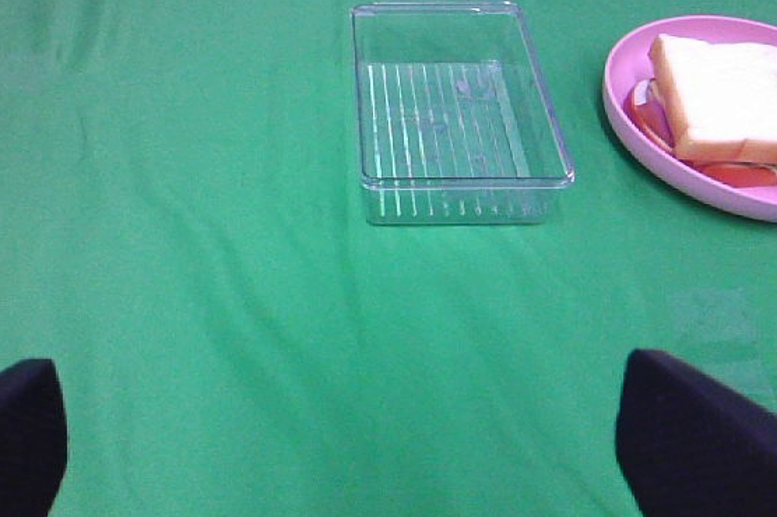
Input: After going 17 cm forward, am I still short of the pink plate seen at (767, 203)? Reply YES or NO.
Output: YES
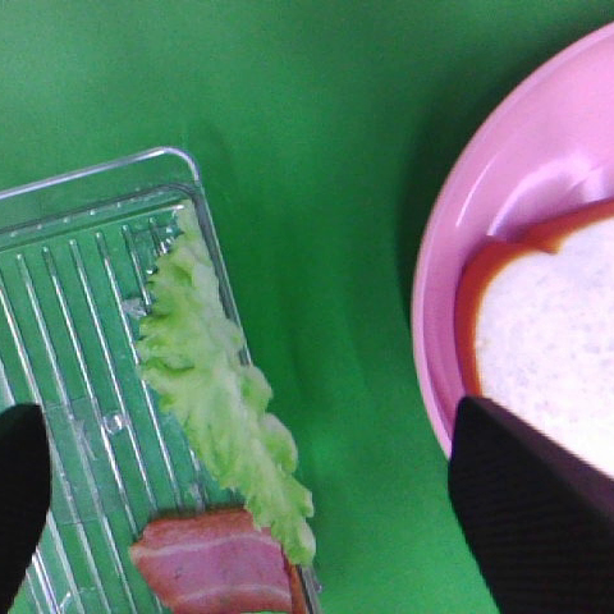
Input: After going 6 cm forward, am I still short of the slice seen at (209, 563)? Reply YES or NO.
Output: YES
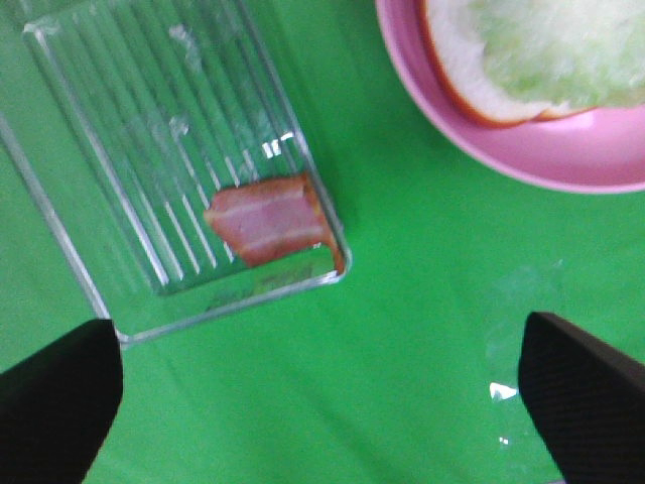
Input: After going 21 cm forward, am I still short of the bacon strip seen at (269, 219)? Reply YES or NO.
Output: NO
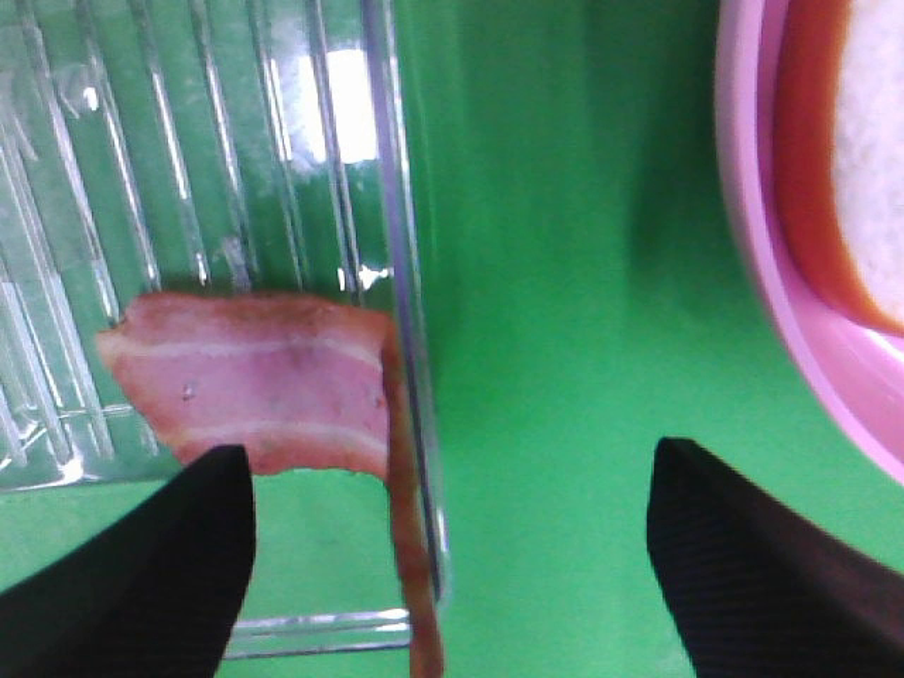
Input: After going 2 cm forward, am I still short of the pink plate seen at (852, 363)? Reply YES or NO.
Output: YES
